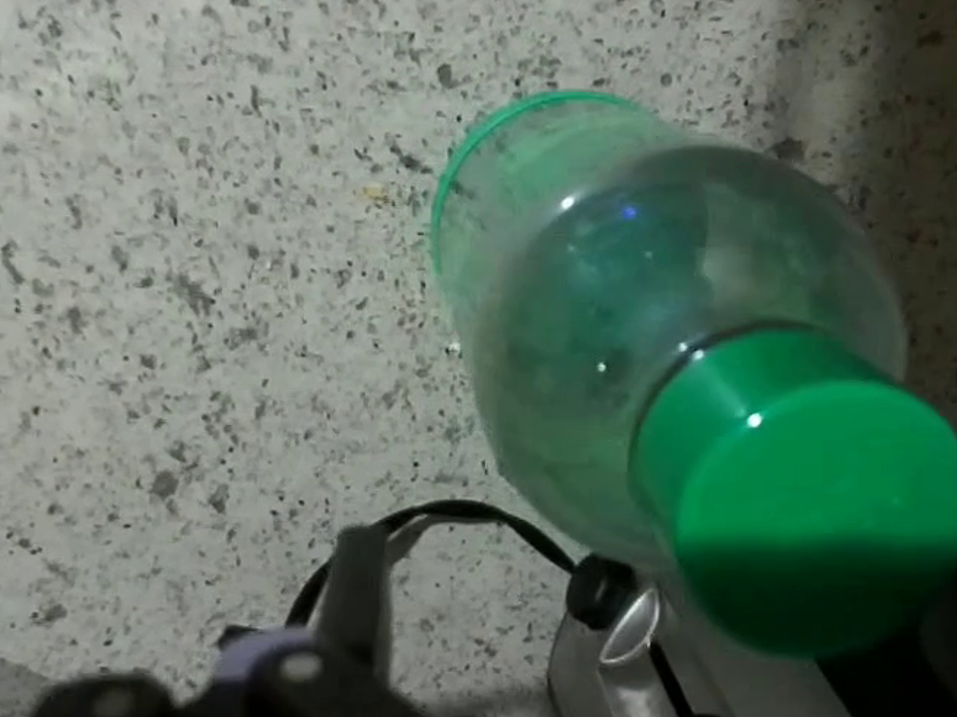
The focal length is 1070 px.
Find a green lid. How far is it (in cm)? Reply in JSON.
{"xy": [802, 475], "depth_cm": 14.0}
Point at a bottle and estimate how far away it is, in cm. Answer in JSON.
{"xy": [678, 317], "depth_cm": 16.5}
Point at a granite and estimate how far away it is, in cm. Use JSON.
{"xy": [139, 390], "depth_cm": 38.9}
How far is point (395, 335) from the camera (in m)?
0.39
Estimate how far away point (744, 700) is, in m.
0.31
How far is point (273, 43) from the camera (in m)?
0.35
